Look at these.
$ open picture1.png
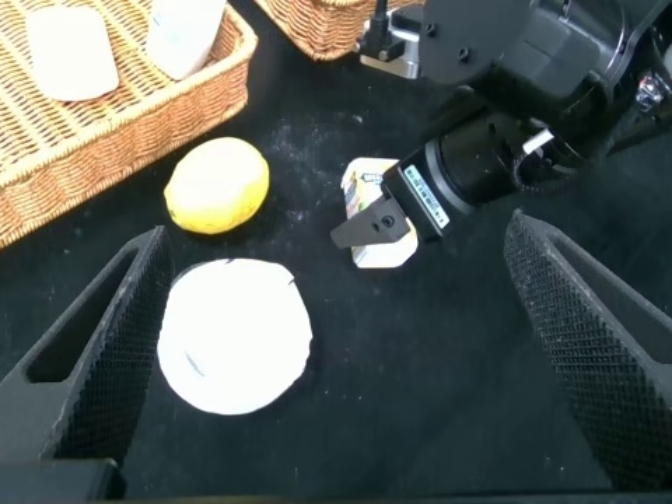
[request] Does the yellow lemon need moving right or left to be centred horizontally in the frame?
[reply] right
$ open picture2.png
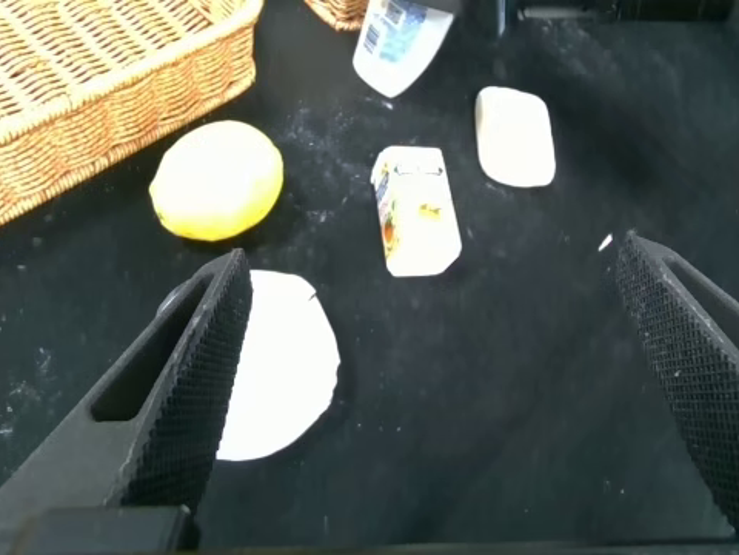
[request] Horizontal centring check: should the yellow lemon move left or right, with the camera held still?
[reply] right
